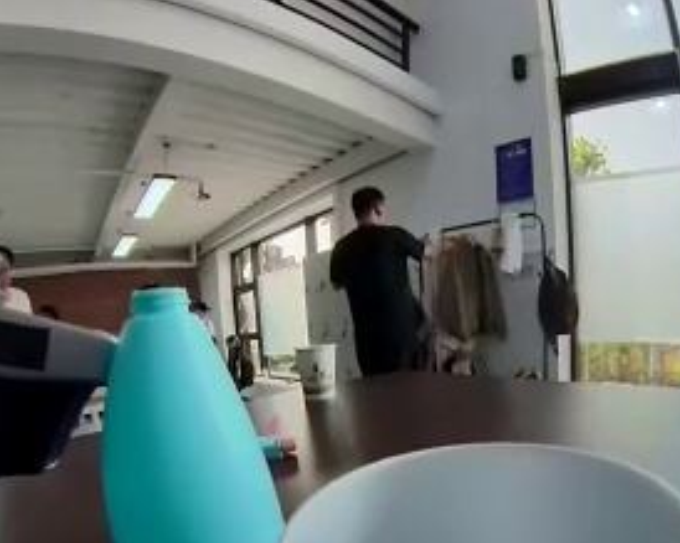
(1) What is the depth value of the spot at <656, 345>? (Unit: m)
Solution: Its depth is about 1.794 meters.
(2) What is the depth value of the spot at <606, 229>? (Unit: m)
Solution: Its depth is about 2.164 meters.
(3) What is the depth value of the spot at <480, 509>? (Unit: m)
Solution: Its depth is about 0.068 meters.
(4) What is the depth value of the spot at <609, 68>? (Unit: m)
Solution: Its depth is about 2.166 meters.
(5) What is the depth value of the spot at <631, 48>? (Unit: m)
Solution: Its depth is about 2.071 meters.
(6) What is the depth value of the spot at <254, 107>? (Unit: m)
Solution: Its depth is about 3.148 meters.
